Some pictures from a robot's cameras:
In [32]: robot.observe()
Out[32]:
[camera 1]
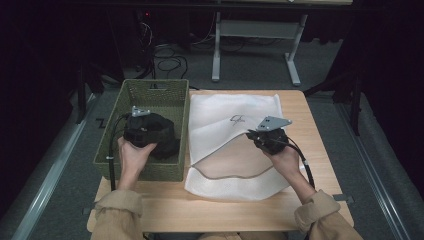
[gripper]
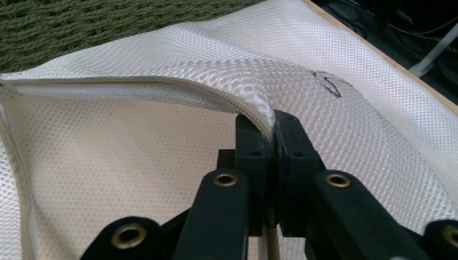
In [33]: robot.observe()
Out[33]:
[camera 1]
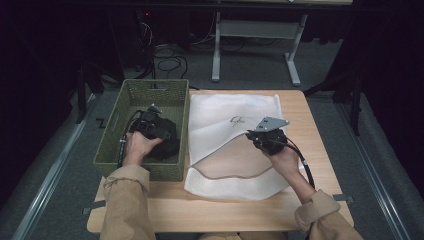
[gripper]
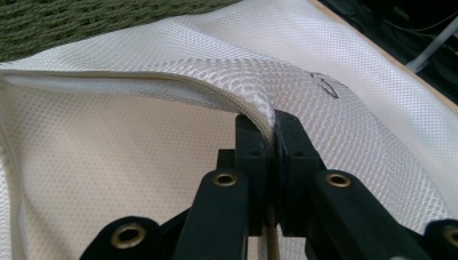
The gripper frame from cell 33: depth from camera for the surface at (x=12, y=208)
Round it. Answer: Approximately 20 cm.
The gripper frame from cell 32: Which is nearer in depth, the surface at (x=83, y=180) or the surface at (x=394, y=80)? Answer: The closer one is the surface at (x=83, y=180).
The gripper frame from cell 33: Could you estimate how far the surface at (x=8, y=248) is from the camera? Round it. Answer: It's about 19 cm away.
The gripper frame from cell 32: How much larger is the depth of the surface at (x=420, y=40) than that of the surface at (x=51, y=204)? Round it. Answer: 140 cm.
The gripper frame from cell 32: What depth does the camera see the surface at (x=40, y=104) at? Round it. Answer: I'd say 24 cm.
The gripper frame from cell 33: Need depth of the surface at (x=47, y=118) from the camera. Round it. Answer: Maybe 24 cm.
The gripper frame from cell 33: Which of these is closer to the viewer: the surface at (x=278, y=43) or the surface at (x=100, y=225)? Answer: The surface at (x=100, y=225) is closer to the camera.
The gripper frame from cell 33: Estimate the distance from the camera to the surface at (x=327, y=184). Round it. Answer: Somewhere near 7 cm.
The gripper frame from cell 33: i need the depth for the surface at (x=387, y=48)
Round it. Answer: It's about 156 cm away.
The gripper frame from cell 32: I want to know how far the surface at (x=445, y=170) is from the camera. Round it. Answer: Roughly 29 cm from the viewpoint.
